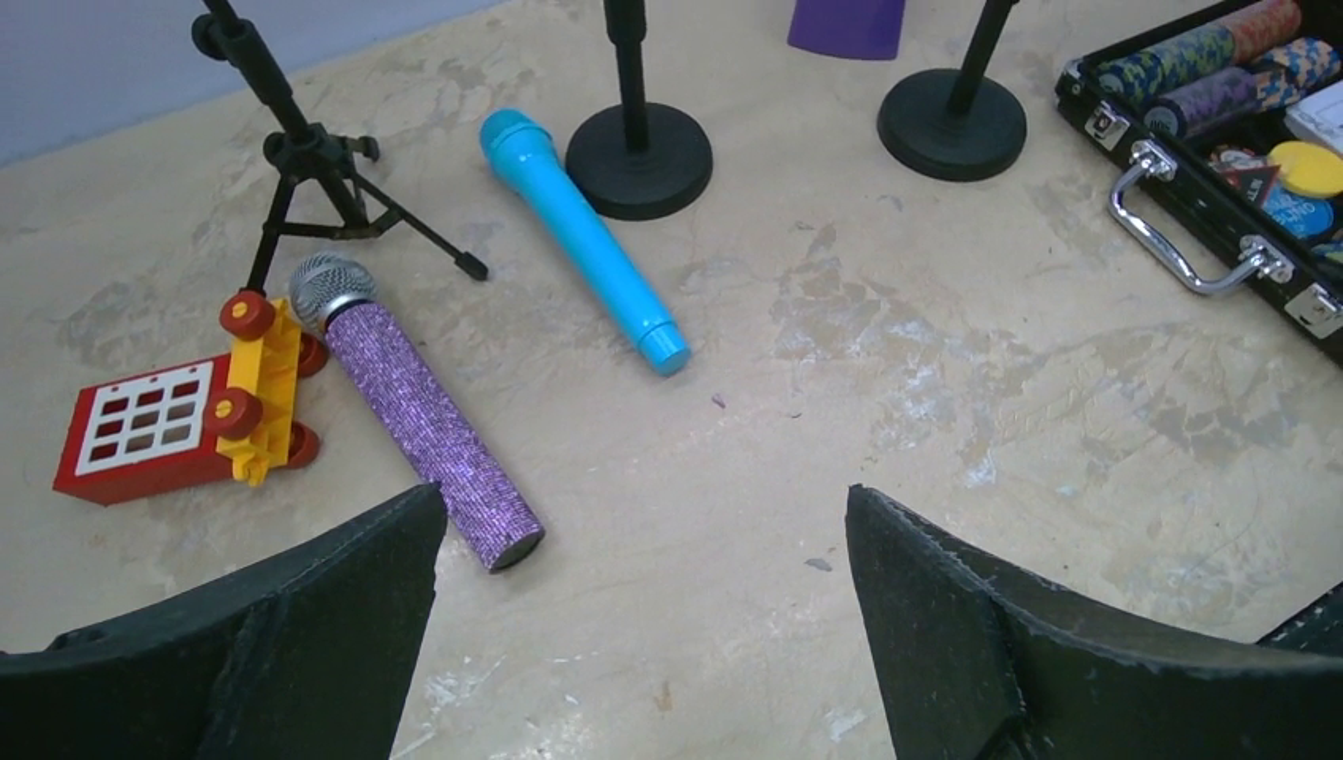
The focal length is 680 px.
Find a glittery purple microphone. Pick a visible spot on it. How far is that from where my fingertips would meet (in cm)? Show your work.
Where the fingertips would meet: pixel (645, 498), depth ≈ 14.8 cm
Glittery purple microphone: pixel (333, 292), depth ≈ 41.1 cm
Forward = object depth − fingertip depth = 41.1 − 14.8 = 26.3 cm
Right of the fingertips ≈ -20.4 cm
Down from the fingertips ≈ -8.1 cm
Total distance = √(forward² + right² + down²) = √(26.3² + (-20.4)² + (-8.1)²) = 34.3 cm
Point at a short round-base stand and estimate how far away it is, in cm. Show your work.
Pixel: (958, 146)
Edges: (880, 107), (1023, 144)
Apparent size = √((1023 − 880)² + (144 − 107)²) = 148 px
Physical size ≈ 10.7 cm
Depth = focal length × physical size / apparent size = 680 × 10.7 / 148 = 49.2 cm
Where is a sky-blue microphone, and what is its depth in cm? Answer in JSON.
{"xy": [515, 138], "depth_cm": 46.7}
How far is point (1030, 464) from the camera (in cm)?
39.5
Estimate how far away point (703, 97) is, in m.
0.547
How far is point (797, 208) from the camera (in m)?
0.491
